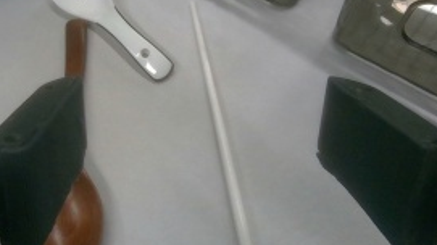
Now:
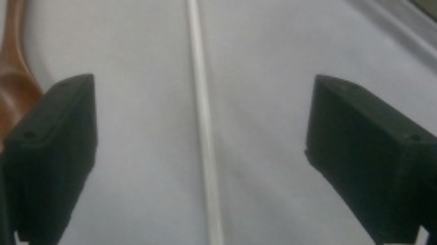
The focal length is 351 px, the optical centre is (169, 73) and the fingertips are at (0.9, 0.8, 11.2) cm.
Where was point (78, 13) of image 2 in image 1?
[119, 115]
